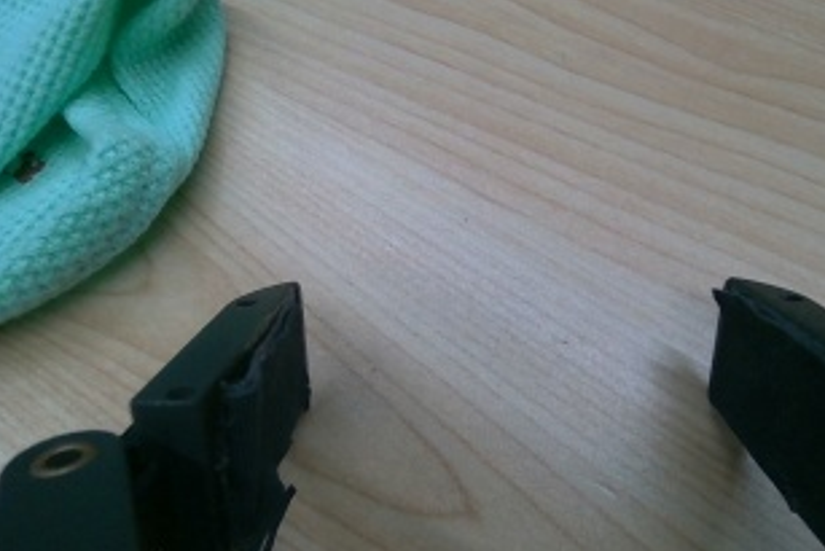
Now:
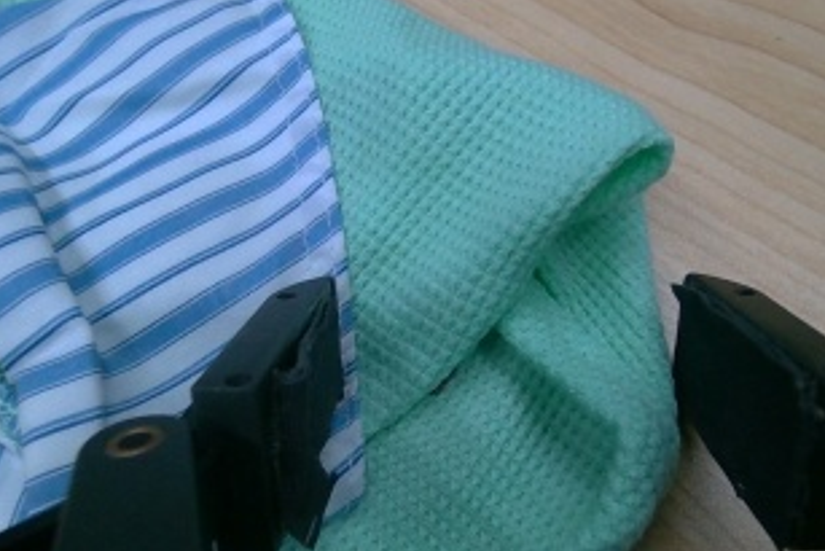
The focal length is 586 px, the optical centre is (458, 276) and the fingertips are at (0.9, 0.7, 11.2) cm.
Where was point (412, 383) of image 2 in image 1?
out of view
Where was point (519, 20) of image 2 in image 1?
out of view
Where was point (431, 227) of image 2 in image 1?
[6, 33]
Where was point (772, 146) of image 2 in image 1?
[349, 0]
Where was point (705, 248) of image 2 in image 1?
[277, 70]
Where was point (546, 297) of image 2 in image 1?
[124, 100]
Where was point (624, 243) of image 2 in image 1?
[189, 58]
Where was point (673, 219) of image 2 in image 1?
[255, 53]
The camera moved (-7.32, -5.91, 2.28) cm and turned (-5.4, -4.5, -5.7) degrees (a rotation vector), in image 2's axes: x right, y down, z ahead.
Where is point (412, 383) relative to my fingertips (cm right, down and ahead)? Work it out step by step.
Same point in image 1: out of view, so can't triangulate
Depth by eye ≈ 8.8 cm
Right of the camera = (x - centre x) · depth / focal length = (412 - 458) · 8.8 / 586 = -0.7 cm
Down from the camera = (y - centre y) · depth / focal length = (383 - 276) · 8.8 / 586 = 1.6 cm
Offset = (right, down, depth) - fingertips = (-0.7, 1.6, 8.8) - (0.9, 0.7, 11.2) = (-1.6, 0.9, -2.4) cm
If I closed now, would that point be between the fingertips? maybe
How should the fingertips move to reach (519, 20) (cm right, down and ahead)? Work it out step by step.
Same point in image 1: out of view, so can't triangulate
Depth by eye ≈ 14.6 cm
Right of the camera = (x - centre x) · depth / focal length = (519 - 458) · 14.6 / 586 = 1.5 cm
Down from the camera = (y - centre y) · depth / focal length = (20 - 276) · 14.6 / 586 = -6.4 cm
Offset = (right, down, depth) - fingertips = (1.5, -6.4, 14.6) - (0.9, 0.7, 11.2) = (0.6, -7.1, 3.4) cm
If I closed now, would that point be between the fingertips? no
